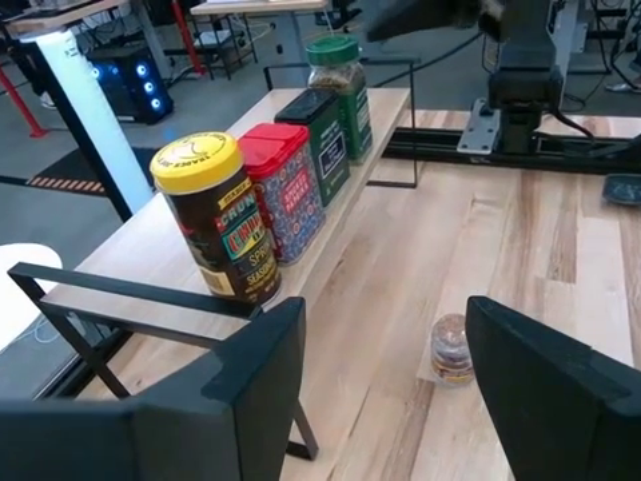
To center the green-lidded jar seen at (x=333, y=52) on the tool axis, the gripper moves 3 centimetres to the left and 8 centimetres up.
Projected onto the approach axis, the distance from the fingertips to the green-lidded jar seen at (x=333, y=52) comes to 29 centimetres.
